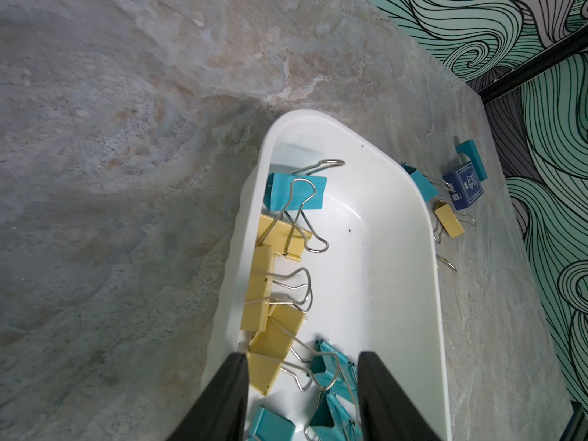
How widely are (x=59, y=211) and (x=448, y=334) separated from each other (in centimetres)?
38.4

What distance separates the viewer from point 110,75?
0.16 m

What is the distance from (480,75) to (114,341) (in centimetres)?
85.3

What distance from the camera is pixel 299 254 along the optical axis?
0.19 m

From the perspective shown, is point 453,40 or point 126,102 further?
point 453,40

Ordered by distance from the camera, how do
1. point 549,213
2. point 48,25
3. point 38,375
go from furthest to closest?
point 549,213, point 48,25, point 38,375

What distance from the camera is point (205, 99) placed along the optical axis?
19.4 centimetres

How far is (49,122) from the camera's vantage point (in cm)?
13.9

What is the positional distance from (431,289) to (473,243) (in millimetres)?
288

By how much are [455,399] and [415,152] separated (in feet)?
1.00

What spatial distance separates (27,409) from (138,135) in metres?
0.14

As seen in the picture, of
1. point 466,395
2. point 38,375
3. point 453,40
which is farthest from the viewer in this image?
point 453,40

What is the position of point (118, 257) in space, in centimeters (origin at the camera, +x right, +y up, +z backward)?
(-9.7, -1.9, -14.0)

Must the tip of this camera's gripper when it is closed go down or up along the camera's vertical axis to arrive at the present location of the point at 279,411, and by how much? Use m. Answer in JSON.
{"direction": "down", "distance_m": 0.067}

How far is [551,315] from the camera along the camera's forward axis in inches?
21.94

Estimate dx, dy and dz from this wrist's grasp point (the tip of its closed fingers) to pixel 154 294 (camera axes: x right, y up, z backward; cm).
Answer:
(-8.3, 1.2, -5.0)

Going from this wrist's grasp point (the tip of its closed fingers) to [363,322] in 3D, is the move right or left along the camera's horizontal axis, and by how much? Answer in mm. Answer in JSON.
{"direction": "right", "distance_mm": 59}

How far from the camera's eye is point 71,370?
119 mm

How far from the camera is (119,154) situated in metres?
0.15

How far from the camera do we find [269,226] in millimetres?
175

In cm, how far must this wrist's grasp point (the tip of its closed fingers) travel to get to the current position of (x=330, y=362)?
10.3

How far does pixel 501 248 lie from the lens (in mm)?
475

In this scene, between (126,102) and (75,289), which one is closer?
(75,289)

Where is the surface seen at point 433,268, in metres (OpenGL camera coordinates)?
(0.113, -0.037, -0.196)

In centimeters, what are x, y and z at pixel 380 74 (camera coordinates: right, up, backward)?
(13.0, 20.3, -36.6)

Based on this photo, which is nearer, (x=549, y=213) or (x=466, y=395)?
(x=466, y=395)

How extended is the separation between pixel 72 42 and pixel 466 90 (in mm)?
735
